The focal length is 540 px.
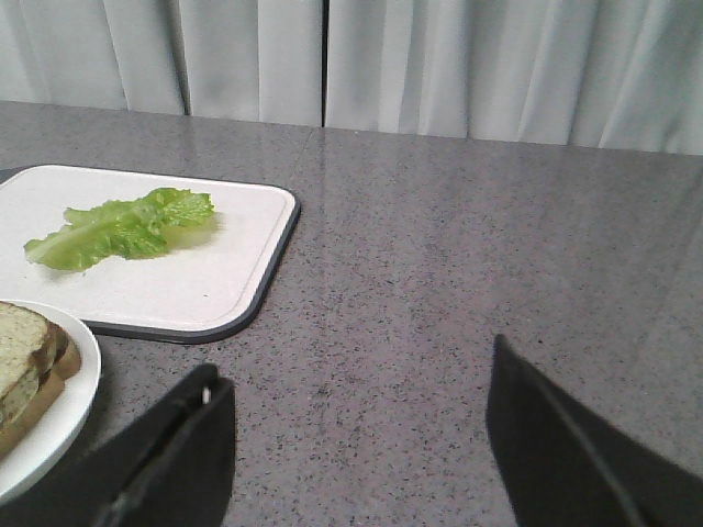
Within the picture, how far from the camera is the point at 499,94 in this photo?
0.721m

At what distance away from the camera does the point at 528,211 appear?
0.579 metres

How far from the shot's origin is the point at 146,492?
7.3 centimetres

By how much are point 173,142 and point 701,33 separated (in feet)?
2.165

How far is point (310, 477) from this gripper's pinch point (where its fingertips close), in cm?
20.8

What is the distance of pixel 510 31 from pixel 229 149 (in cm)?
38.0

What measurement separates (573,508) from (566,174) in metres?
0.646

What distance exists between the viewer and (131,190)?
1.858ft

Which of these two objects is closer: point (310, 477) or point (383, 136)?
point (310, 477)

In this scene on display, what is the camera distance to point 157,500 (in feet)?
0.254

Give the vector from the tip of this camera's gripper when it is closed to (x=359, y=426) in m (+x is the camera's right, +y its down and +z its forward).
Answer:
(0.004, 0.075, 0.215)

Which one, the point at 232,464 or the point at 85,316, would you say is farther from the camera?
the point at 85,316

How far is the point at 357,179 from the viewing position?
2.063ft

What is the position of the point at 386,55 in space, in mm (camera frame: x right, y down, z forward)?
(49, -255, 709)

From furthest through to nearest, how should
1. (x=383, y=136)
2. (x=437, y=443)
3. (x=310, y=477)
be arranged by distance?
1. (x=383, y=136)
2. (x=437, y=443)
3. (x=310, y=477)

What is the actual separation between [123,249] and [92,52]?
0.418 meters

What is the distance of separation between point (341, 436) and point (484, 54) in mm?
548

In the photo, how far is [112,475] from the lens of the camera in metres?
0.073

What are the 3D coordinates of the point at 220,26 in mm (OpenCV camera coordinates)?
(-169, -295, 719)

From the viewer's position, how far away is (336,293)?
0.442 metres

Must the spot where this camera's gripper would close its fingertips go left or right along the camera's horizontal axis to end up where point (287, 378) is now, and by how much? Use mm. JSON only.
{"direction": "left", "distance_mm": 44}

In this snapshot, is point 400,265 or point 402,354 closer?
point 402,354

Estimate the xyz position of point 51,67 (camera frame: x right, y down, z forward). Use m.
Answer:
(-0.415, -0.256, 0.762)

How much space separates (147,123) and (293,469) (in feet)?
1.909

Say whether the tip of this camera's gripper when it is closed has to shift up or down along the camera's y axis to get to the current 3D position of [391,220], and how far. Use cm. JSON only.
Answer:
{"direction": "up", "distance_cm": 6.3}

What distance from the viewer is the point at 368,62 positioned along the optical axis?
716 mm

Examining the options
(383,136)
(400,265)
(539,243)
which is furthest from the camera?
(383,136)
